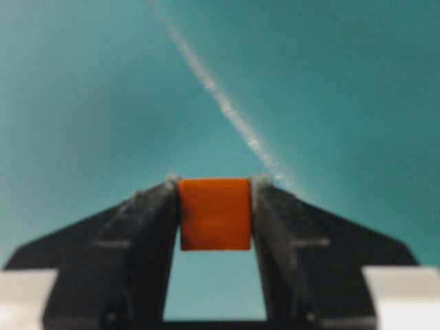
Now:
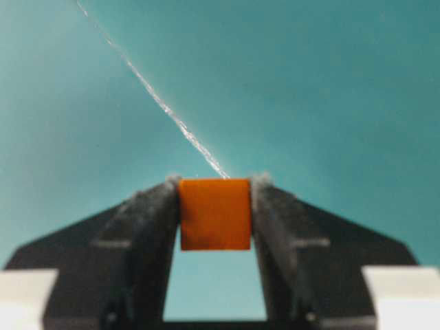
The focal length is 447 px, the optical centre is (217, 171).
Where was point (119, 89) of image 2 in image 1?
[160, 65]
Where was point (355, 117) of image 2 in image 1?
[400, 102]
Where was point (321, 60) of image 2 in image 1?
[368, 44]
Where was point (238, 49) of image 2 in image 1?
[283, 28]
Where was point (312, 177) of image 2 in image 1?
[353, 161]
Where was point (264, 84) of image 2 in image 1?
[308, 66]
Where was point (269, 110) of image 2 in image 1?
[312, 92]
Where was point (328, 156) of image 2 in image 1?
[371, 141]
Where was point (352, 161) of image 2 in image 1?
[394, 147]
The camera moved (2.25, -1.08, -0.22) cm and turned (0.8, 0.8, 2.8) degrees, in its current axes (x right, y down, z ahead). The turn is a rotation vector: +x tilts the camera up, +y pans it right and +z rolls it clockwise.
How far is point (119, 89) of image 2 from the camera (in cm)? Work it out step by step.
Match in image 1: (160, 65)
Lens distortion: small
With the camera's turn undone = (160, 65) rotated by (-0.8, -0.8, -2.8) degrees = (149, 74)
Shift in x = 149 − 119 = 30 px
Pixels from centre = 149 − 217 = -68 px
Depth = (focal length × move right − pixels from centre × move ahead) / shift = (447 × 2.25 − (-68) × (-0.22)) / 30 = (1005.75 − 14.96) / 30 = 990.79 / 30 = 33.0 cm
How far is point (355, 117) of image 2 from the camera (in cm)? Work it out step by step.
Match in image 1: (400, 102)
Lens distortion: small
With the camera's turn undone = (400, 102) rotated by (-0.8, -0.8, -2.8) degrees = (389, 100)
Shift in x = 389 − 355 = 34 px
Pixels from centre = 389 − 217 = 172 px
Depth = (focal length × move right − pixels from centre × move ahead) / shift = (447 × 2.25 − 172 × (-0.22)) / 34 = (1005.75 − (-37.84)) / 34 = 1043.59 / 34 = 30.7 cm
